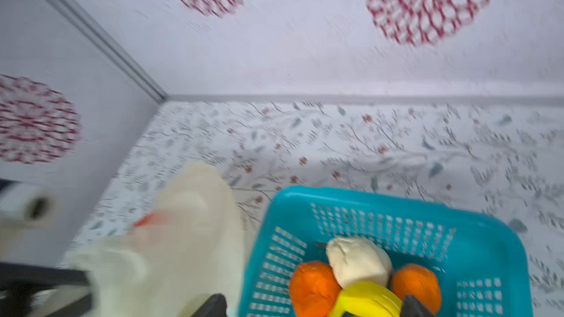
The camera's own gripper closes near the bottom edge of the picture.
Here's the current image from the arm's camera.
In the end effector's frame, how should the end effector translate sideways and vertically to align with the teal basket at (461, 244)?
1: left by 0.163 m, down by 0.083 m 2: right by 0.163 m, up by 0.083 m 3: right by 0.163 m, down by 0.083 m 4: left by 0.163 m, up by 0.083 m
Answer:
3
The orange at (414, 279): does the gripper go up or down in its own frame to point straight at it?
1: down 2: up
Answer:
1
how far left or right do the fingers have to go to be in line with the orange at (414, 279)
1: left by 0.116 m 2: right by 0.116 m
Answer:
2
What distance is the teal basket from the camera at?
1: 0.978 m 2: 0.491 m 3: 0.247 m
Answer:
3
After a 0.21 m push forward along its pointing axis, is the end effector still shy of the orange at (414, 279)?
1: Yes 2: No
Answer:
2
